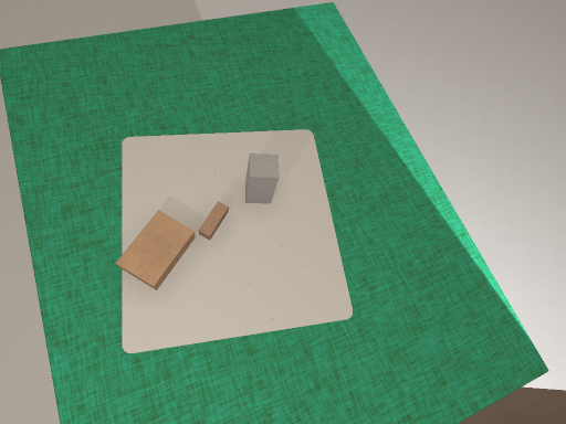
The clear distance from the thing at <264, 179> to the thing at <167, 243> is 12 cm.
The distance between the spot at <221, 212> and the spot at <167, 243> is 11 cm.
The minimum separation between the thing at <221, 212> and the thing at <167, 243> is 1 cm.
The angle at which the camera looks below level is 65 deg.
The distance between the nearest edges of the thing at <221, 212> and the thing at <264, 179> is 4 cm.
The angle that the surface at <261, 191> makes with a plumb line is 0 deg.
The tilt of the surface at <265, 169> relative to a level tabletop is 0 deg.
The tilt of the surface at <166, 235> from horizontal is 0 deg.
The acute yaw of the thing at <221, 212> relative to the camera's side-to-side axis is 63 deg.
